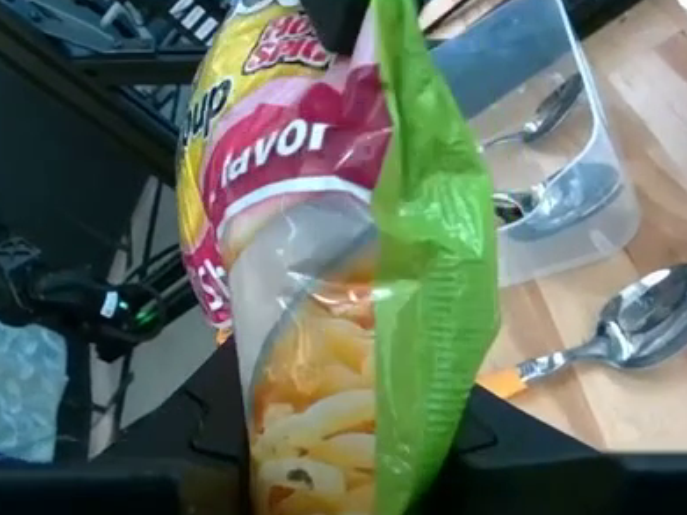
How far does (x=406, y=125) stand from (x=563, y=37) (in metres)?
0.335

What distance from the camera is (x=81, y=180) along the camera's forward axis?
294.9 cm

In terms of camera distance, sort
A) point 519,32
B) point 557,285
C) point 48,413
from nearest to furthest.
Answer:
point 557,285, point 519,32, point 48,413

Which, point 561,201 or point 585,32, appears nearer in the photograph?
point 561,201

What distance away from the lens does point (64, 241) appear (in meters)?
2.819

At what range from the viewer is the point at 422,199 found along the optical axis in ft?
0.206

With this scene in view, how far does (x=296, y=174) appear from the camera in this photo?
6.7 cm

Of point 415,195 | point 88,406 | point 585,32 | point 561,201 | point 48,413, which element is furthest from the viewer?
point 88,406

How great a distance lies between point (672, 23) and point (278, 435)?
0.396 meters

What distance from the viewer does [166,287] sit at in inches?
23.86

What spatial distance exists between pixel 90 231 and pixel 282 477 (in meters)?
3.188

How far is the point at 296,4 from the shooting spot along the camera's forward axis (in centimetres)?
7.7

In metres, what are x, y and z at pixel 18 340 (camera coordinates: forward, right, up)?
(2.268, -1.377, -0.352)

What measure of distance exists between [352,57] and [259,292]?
30 mm

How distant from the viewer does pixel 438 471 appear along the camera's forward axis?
0.065 metres

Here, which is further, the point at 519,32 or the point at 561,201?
the point at 519,32

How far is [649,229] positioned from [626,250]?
1.5 cm

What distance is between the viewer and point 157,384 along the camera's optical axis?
215.7 cm

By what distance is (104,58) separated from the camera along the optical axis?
37.4cm

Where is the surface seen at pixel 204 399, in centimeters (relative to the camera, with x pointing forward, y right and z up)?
(7.0, -1.7, -1.8)

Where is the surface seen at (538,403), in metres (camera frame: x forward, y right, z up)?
(0.301, 0.095, -0.072)

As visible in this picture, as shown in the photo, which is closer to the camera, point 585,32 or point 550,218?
point 550,218
